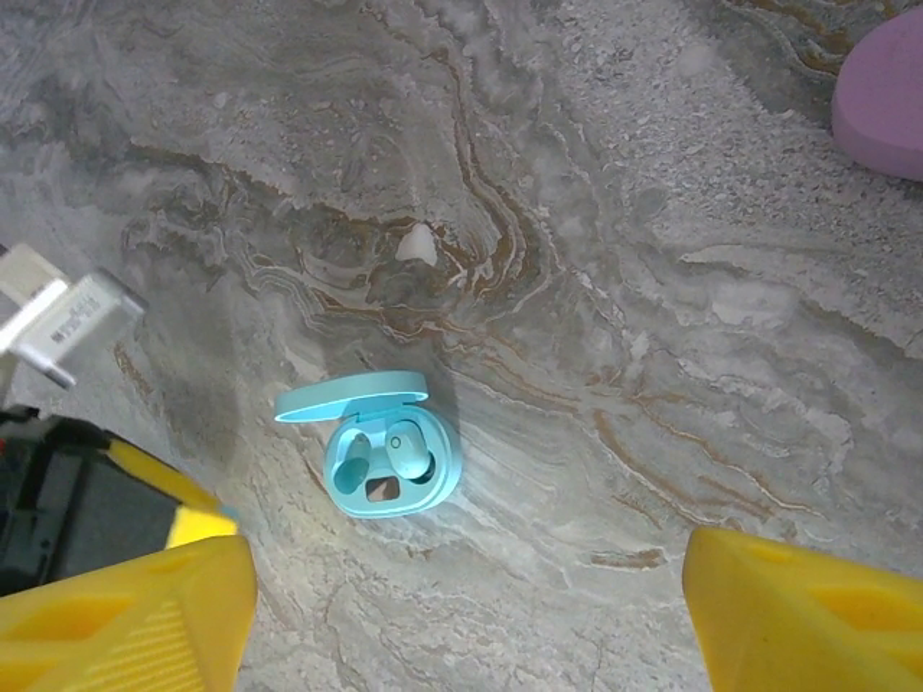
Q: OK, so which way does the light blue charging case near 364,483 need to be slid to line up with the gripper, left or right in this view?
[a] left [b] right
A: [b] right
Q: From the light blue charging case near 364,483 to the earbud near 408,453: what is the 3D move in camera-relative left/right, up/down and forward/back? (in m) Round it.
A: 0.02m right, 0.01m up, 0.01m back
